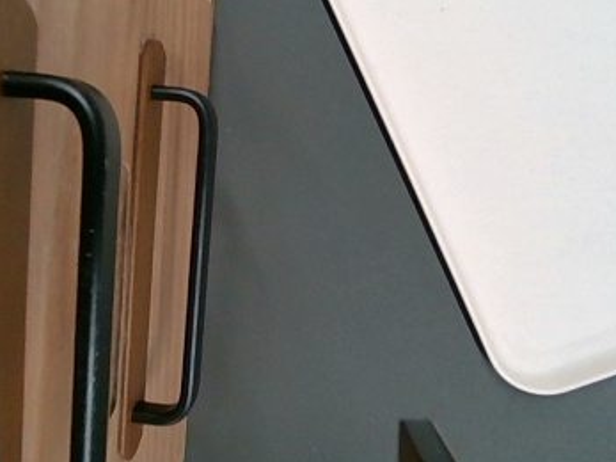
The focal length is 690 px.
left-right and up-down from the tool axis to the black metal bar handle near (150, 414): left by 3 centimeters, down by 8 centimeters
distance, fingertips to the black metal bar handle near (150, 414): 20 centimeters
